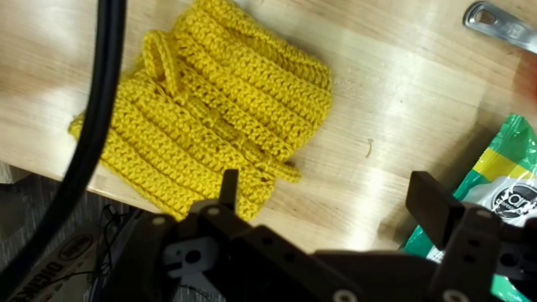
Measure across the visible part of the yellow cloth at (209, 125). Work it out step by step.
True size ≈ 17.8 cm
Endpoints: (156, 204), (272, 33)
Size in the image = sqrt((272 - 156)^2 + (204 - 33)^2) = 207 px
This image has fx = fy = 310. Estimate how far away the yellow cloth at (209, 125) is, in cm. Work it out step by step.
Distance = focal length * true size / size in the image = 310 * 17.8 / 207 = 26.7 cm
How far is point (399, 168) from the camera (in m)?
0.29
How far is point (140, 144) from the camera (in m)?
0.26
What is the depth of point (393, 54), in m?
0.26
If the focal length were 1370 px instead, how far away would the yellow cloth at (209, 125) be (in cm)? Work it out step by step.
Distance = focal length * true size / size in the image = 1370 * 17.8 / 207 = 117.8 cm
